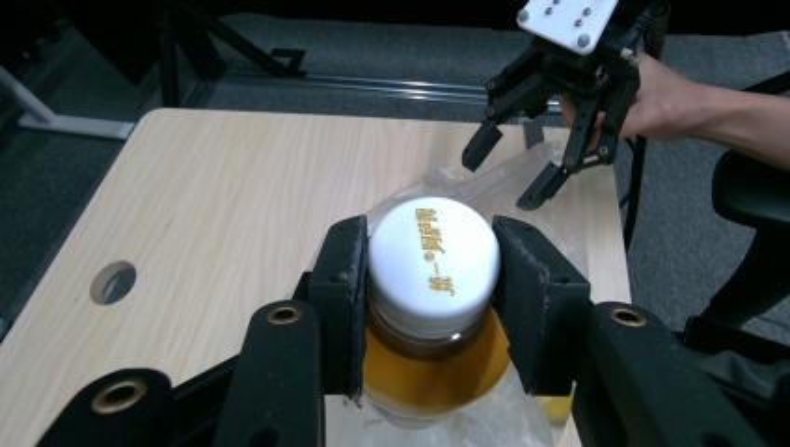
### How wide should I open the fingers to get around the white cap? Give it in m.
The white cap has a width of 0.029 m.

### Find the depth of the white cap. Give it in m.
The white cap lies at roughly 0.093 m from the camera.

